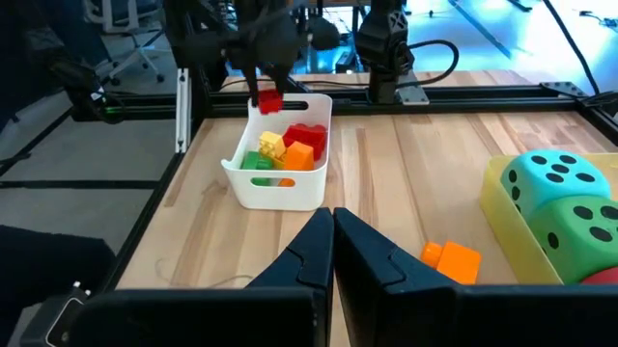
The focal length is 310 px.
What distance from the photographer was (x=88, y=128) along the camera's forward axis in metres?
2.17

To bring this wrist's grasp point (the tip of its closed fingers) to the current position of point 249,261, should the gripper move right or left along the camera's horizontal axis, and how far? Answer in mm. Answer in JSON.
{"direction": "left", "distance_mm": 80}

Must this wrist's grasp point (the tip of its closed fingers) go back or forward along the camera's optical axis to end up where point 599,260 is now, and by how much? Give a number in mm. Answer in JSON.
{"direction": "forward", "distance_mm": 168}

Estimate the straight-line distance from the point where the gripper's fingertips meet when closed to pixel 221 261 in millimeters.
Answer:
313

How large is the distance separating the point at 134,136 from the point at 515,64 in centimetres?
298.3

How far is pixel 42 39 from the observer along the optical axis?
54.2 cm

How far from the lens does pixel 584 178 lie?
0.34 m

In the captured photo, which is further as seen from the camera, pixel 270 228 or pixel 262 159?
pixel 262 159

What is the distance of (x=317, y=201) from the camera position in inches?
17.12

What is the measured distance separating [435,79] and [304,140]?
1.206 ft

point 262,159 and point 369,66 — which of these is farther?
point 369,66

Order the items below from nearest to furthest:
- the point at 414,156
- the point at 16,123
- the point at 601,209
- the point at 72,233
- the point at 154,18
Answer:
1. the point at 601,209
2. the point at 414,156
3. the point at 72,233
4. the point at 16,123
5. the point at 154,18

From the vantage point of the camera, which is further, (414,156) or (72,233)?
(72,233)

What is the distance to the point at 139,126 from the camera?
2.15 metres

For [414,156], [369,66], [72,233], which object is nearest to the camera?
[414,156]

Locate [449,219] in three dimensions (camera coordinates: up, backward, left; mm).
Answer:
(-64, -416, -189)

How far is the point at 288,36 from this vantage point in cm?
33.7

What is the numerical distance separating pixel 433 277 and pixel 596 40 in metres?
4.05

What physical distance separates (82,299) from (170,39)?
1.352 ft

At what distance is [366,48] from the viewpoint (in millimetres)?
534

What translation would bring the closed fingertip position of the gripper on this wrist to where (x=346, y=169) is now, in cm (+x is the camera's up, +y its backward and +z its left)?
(2.2, -39.1, -5.2)

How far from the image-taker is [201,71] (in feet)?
1.91

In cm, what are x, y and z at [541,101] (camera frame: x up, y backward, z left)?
(13.2, -58.9, -44.4)

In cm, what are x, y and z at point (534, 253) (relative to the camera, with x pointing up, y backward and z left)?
(-8.3, -31.2, -22.8)

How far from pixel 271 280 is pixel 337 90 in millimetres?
633

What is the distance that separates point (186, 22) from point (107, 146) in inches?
72.35

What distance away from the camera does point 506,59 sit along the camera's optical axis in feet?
8.75
